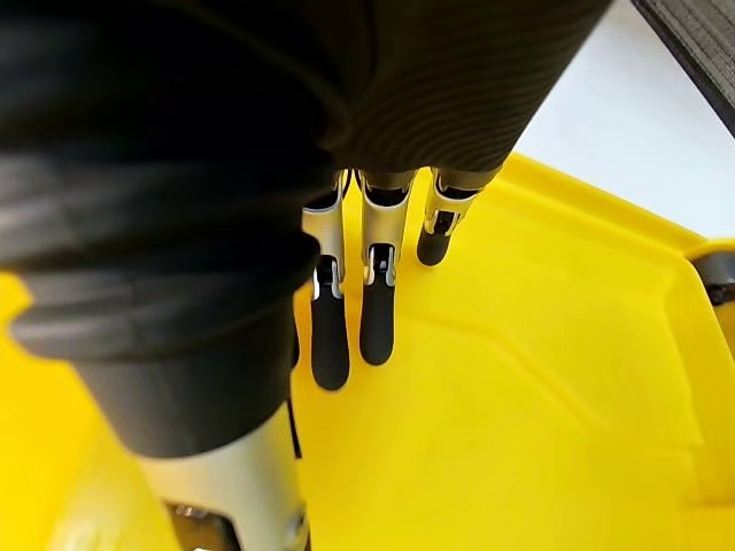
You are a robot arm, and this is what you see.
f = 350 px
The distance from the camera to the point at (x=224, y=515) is 6.6 cm.
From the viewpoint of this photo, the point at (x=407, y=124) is 6.3 cm away.
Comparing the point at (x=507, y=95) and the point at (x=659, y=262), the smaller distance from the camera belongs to the point at (x=507, y=95).
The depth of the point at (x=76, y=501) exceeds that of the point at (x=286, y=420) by 4.8 cm.
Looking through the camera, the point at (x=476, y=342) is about 18.5 cm away.
